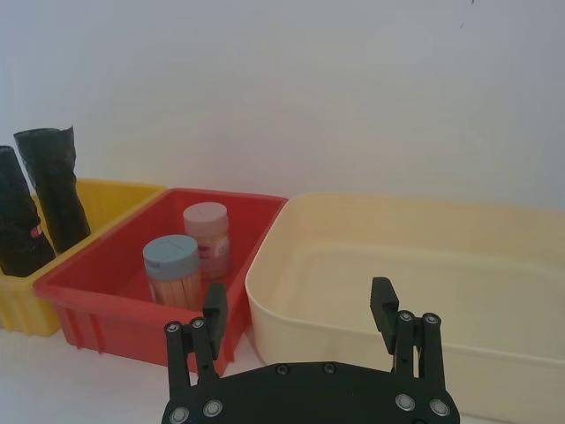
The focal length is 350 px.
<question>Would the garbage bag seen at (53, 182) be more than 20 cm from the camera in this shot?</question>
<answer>yep</answer>
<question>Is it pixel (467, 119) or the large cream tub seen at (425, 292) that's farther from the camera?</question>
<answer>pixel (467, 119)</answer>
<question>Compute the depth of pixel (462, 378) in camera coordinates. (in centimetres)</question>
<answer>23.5 cm</answer>
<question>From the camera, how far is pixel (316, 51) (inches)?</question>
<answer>18.0 in</answer>
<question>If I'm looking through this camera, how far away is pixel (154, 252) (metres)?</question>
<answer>0.316 m</answer>
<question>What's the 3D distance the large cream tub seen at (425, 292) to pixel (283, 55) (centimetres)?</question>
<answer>35.0 cm</answer>
